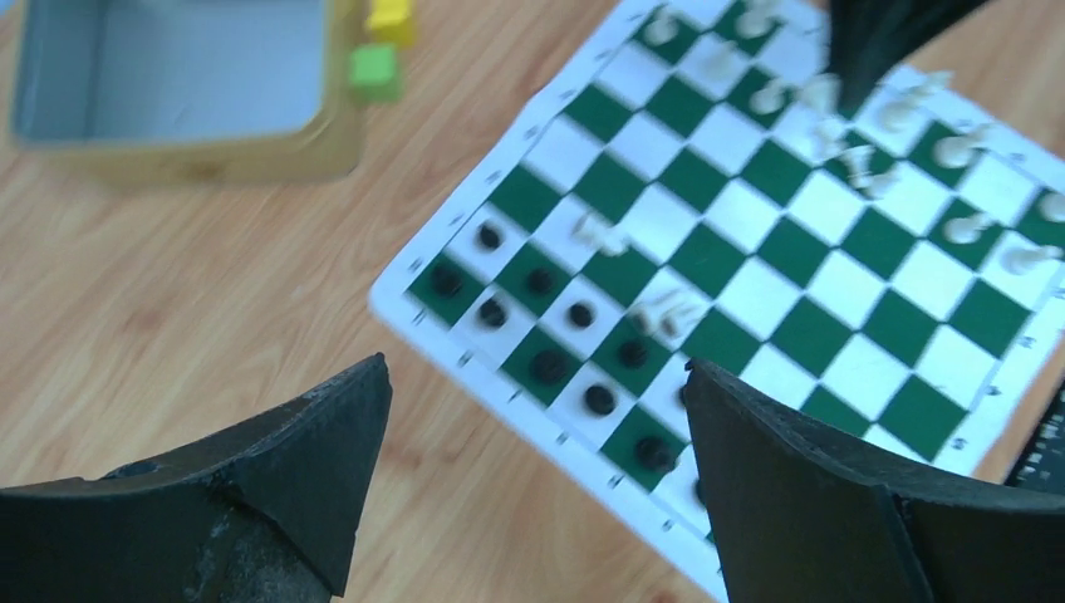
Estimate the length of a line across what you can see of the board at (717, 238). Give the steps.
Physical span ≈ 33.6 cm
Endpoints: (542, 91), (980, 458)
Span in pixels = √((980 - 542)² + (458 - 91)²) = 571 px
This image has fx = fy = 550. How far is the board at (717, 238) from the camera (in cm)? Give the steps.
Distance from the camera = focal length · physical span / span in pixels = 550 · 33.6 / 571 = 32.4 cm
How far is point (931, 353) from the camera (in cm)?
31.0
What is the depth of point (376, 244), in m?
0.338
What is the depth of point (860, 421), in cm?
30.5
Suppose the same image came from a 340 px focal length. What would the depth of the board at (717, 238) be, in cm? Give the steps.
Distance from the camera = focal length · physical span / span in pixels = 340 · 33.6 / 571 = 20.0 cm
